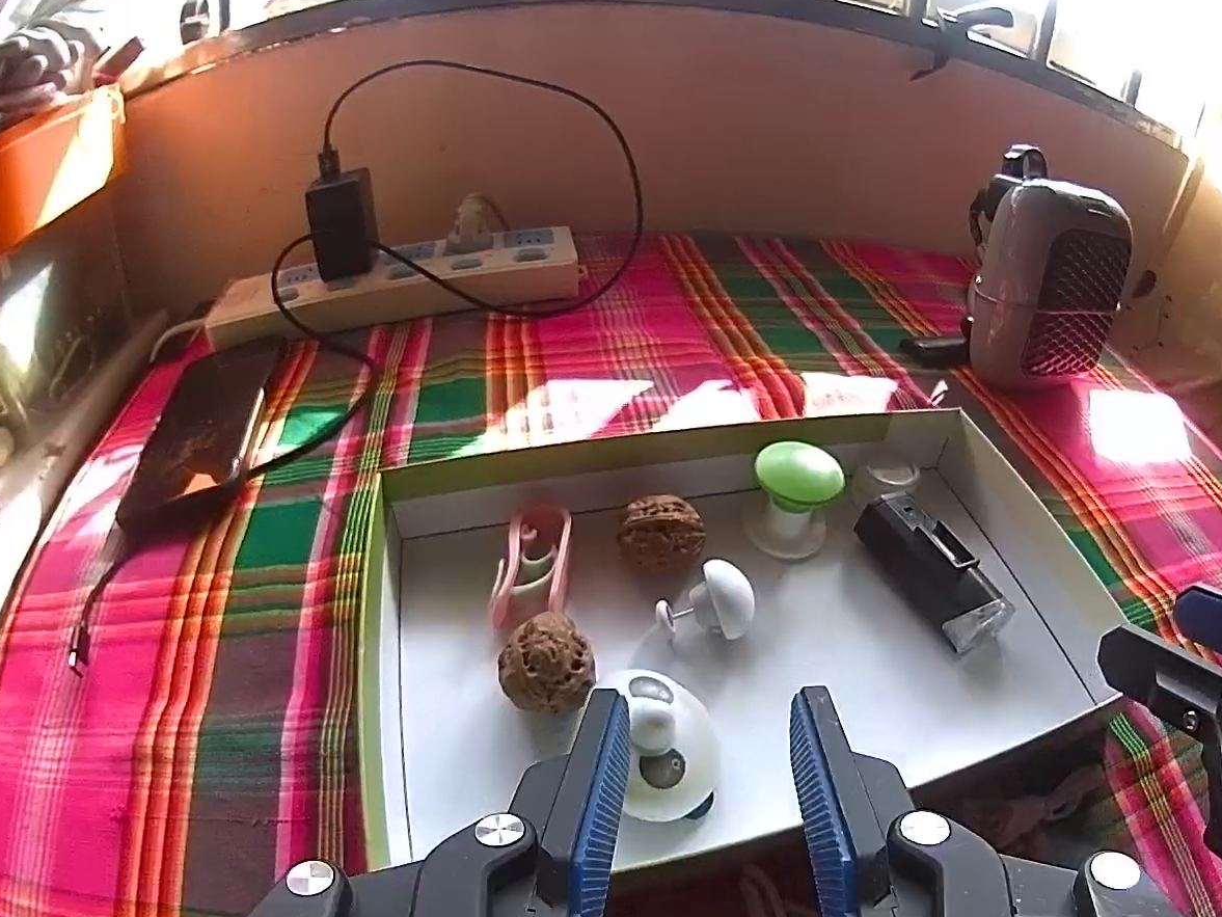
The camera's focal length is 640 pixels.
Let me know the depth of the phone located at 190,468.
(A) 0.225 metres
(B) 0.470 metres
(A)
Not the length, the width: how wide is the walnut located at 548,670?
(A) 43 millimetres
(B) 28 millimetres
(B)
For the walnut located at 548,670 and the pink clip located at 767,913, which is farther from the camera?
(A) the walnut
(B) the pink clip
(A)
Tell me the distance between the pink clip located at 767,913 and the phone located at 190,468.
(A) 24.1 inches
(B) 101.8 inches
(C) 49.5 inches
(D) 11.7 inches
(D)
